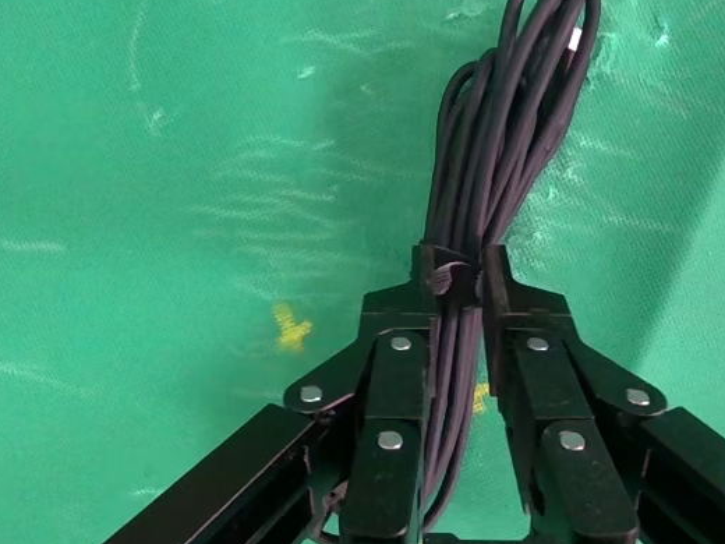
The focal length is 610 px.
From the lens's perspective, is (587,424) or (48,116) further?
(48,116)

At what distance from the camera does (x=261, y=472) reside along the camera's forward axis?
9.2cm

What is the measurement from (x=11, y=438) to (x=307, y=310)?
0.340 feet

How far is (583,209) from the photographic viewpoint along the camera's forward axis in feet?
0.595

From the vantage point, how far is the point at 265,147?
186 millimetres

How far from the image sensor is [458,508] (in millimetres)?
198

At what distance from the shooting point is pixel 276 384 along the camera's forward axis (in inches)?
7.75

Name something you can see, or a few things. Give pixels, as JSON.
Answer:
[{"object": "data cable", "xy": [509, 123]}]

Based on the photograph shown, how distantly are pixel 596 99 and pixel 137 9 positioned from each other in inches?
5.48

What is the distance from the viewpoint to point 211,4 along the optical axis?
0.182 m

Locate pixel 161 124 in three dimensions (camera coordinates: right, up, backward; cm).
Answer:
(-6.0, 4.4, -18.8)

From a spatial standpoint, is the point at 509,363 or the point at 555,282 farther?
the point at 555,282

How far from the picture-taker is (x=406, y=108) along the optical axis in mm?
181

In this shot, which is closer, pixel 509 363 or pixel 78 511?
pixel 509 363

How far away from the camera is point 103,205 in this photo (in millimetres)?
193

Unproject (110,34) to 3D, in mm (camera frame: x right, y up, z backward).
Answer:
(-74, 70, -185)

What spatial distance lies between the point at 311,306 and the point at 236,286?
0.024m

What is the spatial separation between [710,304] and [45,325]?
0.687 feet
